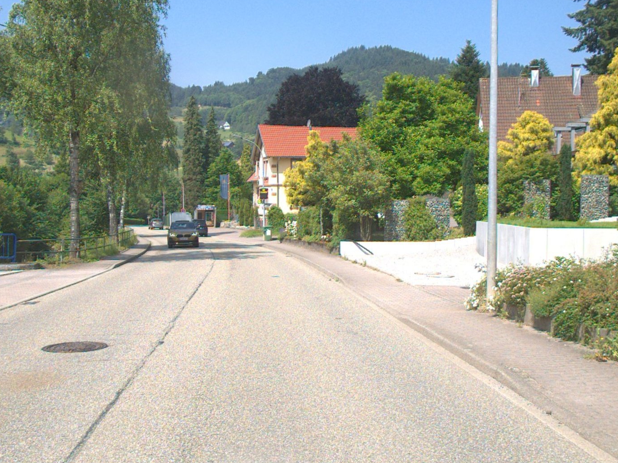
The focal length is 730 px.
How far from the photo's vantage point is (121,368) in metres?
7.61

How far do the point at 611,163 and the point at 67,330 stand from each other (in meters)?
27.2

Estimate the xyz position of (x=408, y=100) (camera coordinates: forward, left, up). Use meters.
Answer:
(40.07, -5.47, 6.86)

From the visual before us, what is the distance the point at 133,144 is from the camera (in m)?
37.5

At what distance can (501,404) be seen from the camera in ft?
21.1

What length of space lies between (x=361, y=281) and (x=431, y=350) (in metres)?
9.40

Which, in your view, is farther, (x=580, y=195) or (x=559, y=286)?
(x=580, y=195)

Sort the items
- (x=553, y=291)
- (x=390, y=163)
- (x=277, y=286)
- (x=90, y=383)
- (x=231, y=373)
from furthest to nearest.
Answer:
(x=390, y=163) → (x=277, y=286) → (x=553, y=291) → (x=231, y=373) → (x=90, y=383)

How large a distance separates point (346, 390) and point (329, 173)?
2364 centimetres

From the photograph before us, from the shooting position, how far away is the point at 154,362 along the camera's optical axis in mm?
7935

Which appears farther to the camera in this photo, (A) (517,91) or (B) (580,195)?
(A) (517,91)

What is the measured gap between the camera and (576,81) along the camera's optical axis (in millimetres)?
61020

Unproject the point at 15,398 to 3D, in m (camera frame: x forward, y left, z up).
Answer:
(6.25, 2.57, -1.40)

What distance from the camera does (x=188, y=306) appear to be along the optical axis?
13.2 metres

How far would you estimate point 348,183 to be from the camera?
30126 mm

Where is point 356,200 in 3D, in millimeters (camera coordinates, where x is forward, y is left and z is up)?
(30129, -1961, 1207)

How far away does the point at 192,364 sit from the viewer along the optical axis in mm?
7872

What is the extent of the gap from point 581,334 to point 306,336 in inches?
137

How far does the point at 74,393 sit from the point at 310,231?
33963mm

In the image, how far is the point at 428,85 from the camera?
1612 inches

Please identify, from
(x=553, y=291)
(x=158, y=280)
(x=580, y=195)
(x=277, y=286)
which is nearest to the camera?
(x=553, y=291)

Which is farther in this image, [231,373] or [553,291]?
[553,291]

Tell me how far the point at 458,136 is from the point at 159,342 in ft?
105
